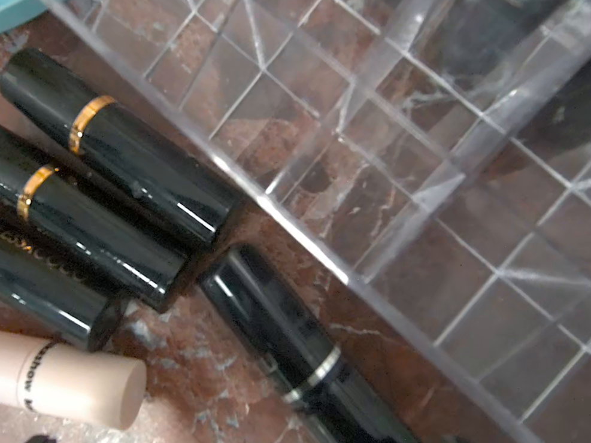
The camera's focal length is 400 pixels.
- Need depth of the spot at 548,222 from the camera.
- ~12.1 centimeters
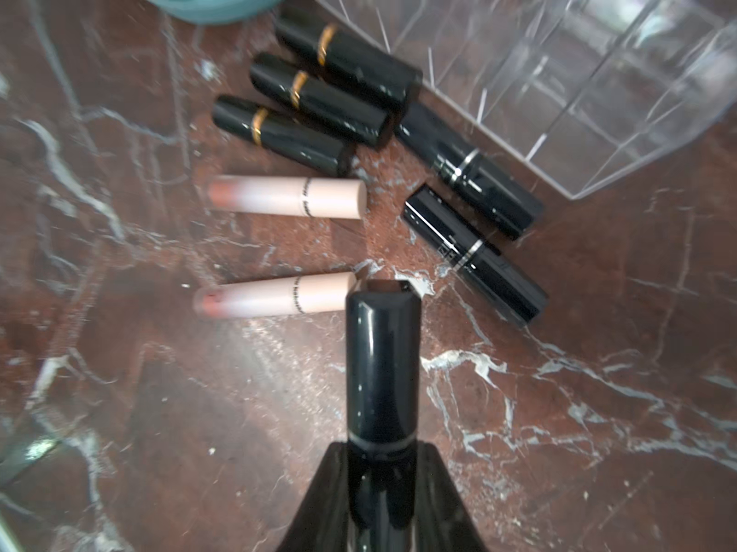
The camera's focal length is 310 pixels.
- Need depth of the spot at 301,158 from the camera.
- ~16.2 centimeters
